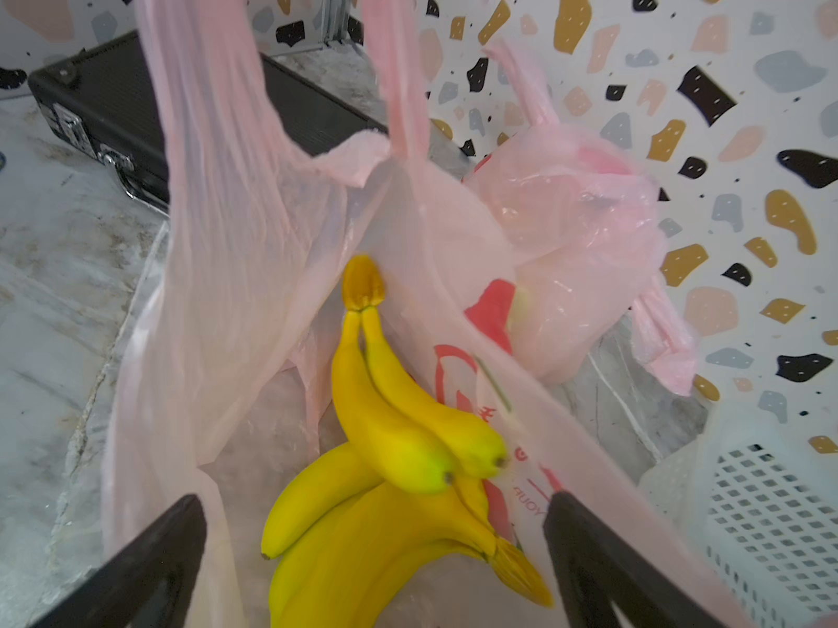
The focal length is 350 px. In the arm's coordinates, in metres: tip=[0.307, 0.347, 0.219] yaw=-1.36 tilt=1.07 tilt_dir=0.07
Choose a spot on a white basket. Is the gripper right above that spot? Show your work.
White basket: at (784, 530)
Spot straight below the gripper: (320, 538)
Offset right in the image ≈ 0.398 m
Offset up in the image ≈ 0.014 m
Image right, in the arm's axes = (cos(yaw), sin(yaw)) = (cos(-1.36), sin(-1.36)) = (0.209, -0.978)
Image up, in the arm's axes = (-sin(yaw), cos(yaw)) = (0.978, 0.209)
Move = offset right * image right + offset up * image up = 0.398 * (0.209, -0.978) + 0.014 * (0.978, 0.209) = (0.097, -0.386) m
Target = tip + move = (0.307, 0.347) + (0.097, -0.386) = (0.404, -0.039) m
Length of the move = sqrt(0.097^2 + (-0.386)^2) = 0.398 m
Lined up (within 0.02 m)? 0.398 >= 0.02, so no
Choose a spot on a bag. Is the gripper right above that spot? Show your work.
Bag: at (568, 197)
Spot straight below the gripper: (320, 538)
Offset right in the image ≈ 0.154 m
Offset up in the image ≈ 0.205 m
Image right, in the arm's axes = (cos(yaw), sin(yaw)) = (cos(-1.36), sin(-1.36)) = (0.209, -0.978)
Image up, in the arm's axes = (-sin(yaw), cos(yaw)) = (0.978, 0.209)
Move = offset right * image right + offset up * image up = 0.154 * (0.209, -0.978) + 0.205 * (0.978, 0.209) = (0.233, -0.108) m
Target = tip + move = (0.307, 0.347) + (0.233, -0.108) = (0.540, 0.239) m
Length of the move = sqrt(0.233^2 + (-0.108)^2) = 0.257 m
Lined up (within 0.02 m)? 0.257 >= 0.02, so no
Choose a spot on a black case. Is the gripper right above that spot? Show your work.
Black case: at (93, 92)
Spot straight below the gripper: (320, 538)
Offset right in the image ≈ -0.243 m
Offset up in the image ≈ 0.320 m
Image right, in the arm's axes = (cos(yaw), sin(yaw)) = (cos(-1.36), sin(-1.36)) = (0.209, -0.978)
Image up, in the arm's axes = (-sin(yaw), cos(yaw)) = (0.978, 0.209)
Move = offset right * image right + offset up * image up = -0.243 * (0.209, -0.978) + 0.320 * (0.978, 0.209) = (0.262, 0.305) m
Target = tip + move = (0.307, 0.347) + (0.262, 0.305) = (0.569, 0.652) m
Length of the move = sqrt(0.262^2 + 0.305^2) = 0.402 m
Lined up (within 0.02 m)? 0.402 >= 0.02, so no
